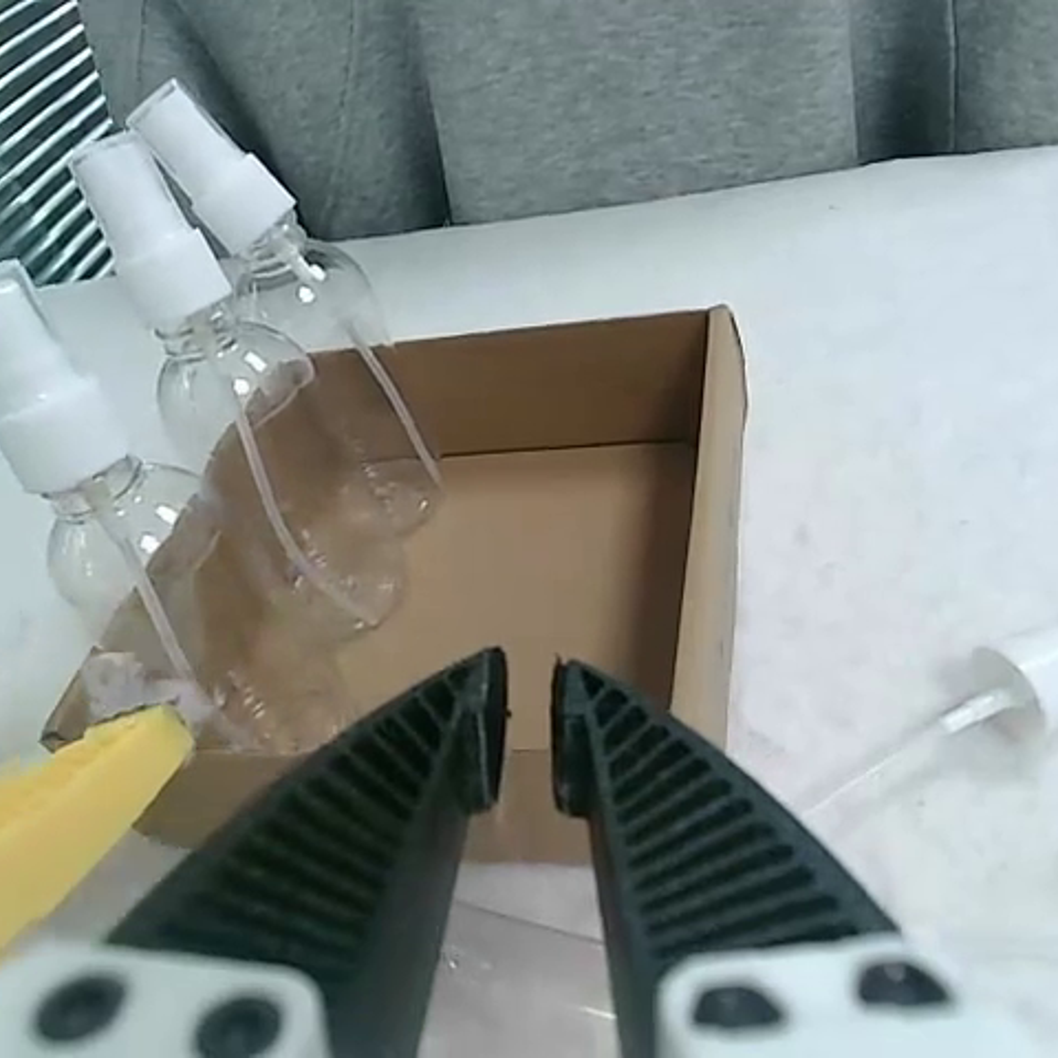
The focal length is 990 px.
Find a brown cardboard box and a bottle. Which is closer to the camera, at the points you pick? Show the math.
Brown cardboard box: pixel (580, 538), depth ~ 32.9 cm
Bottle: pixel (296, 285), depth ~ 27.6 cm
Depths: 27.6 < 32.9
Closer: bottle
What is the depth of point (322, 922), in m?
0.086
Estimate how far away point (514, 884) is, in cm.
24.8
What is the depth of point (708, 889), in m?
0.091
